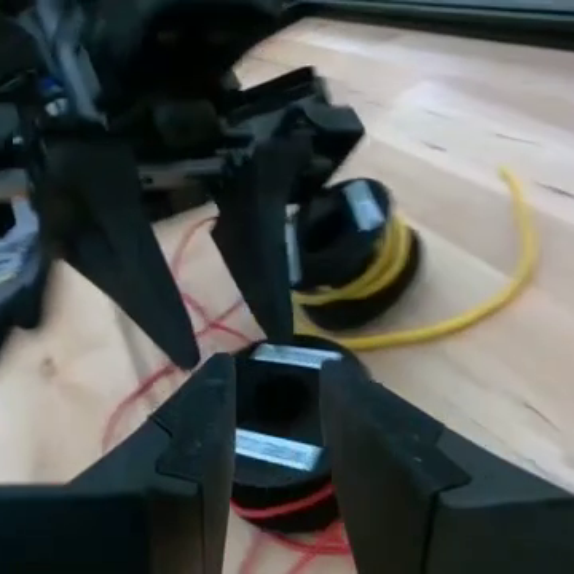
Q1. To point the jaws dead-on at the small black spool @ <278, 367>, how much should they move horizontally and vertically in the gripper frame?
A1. 6 millimeters to the right and 39 millimeters down.

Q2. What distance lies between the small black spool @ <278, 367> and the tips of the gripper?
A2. 84 millimeters.

